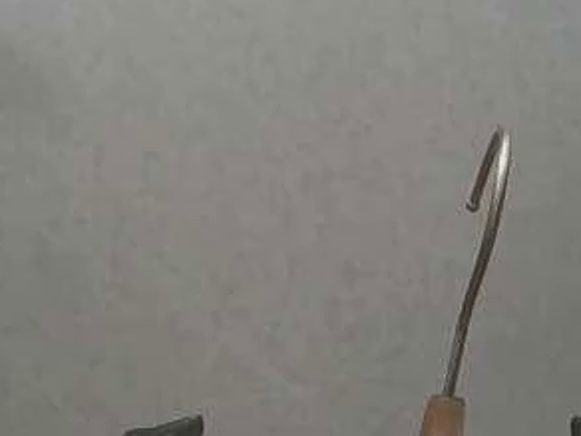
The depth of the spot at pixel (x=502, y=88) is 118 centimetres.
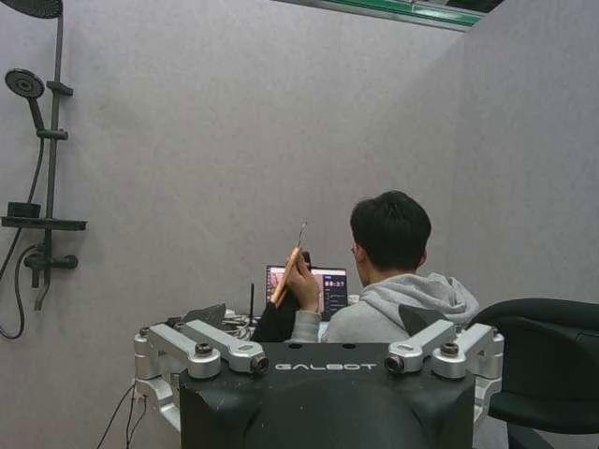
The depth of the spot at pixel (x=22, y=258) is 152 centimetres.
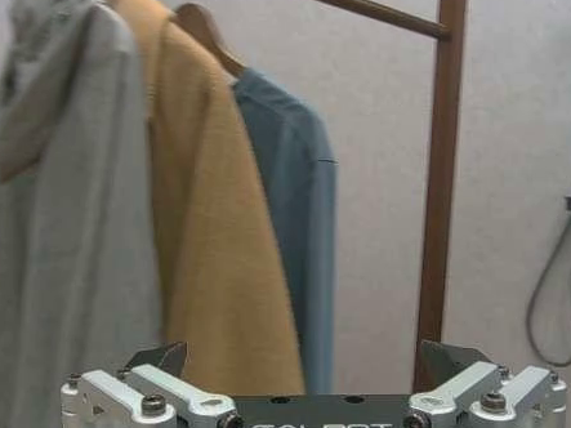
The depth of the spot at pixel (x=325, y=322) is 51 centimetres.
